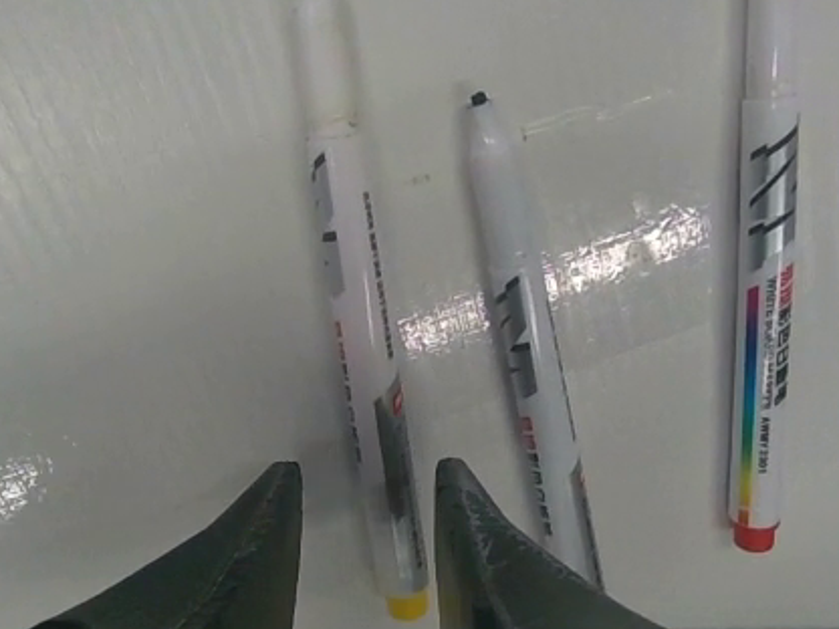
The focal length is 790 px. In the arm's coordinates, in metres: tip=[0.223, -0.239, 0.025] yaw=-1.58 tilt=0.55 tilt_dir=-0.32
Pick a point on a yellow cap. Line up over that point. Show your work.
Yellow cap: pixel (412, 607)
Going straight down, the gripper lands at: (366, 468)
Offset right in the picture: about 0.009 m
Offset up in the picture: about -0.034 m
Picture right, in the arm's axes = (cos(yaw), sin(yaw)) = (cos(-1.58), sin(-1.58)) = (-0.009, -1.000)
Picture up, in the arm's axes = (-sin(yaw), cos(yaw)) = (1.000, -0.009)
Move = offset right * picture right + offset up * picture up = 0.009 * (-0.009, -1.000) + (-0.034) * (1.000, -0.009) = (-0.034, -0.009) m
New position = tip + move = (0.223, -0.239) + (-0.034, -0.009) = (0.189, -0.248) m
Length of the move = sqrt((-0.034)^2 + (-0.009)^2) = 0.035 m
Lined up already (within 0.02 m)? 0.035 >= 0.02, so no
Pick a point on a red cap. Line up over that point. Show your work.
Red cap: pixel (753, 539)
Going straight down, the gripper lands at: (366, 468)
Offset right in the picture: about 0.087 m
Offset up in the picture: about -0.025 m
Picture right, in the arm's axes = (cos(yaw), sin(yaw)) = (cos(-1.58), sin(-1.58)) = (-0.009, -1.000)
Picture up, in the arm's axes = (-sin(yaw), cos(yaw)) = (1.000, -0.009)
Move = offset right * picture right + offset up * picture up = 0.087 * (-0.009, -1.000) + (-0.025) * (1.000, -0.009) = (-0.026, -0.087) m
New position = tip + move = (0.223, -0.239) + (-0.026, -0.087) = (0.197, -0.326) m
Length of the move = sqrt((-0.026)^2 + (-0.087)^2) = 0.091 m
Lined up already (within 0.02 m)? 0.091 >= 0.02, so no
